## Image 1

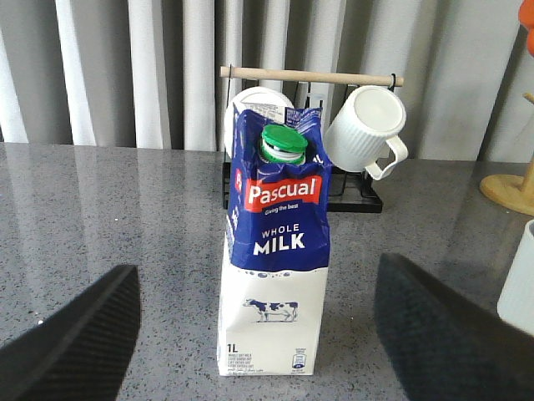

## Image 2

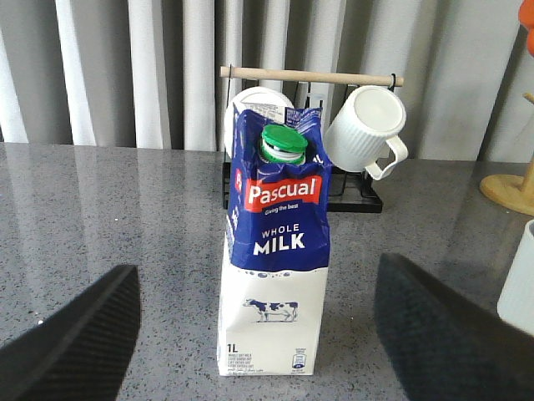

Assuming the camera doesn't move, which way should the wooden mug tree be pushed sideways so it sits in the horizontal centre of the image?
left

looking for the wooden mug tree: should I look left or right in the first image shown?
right

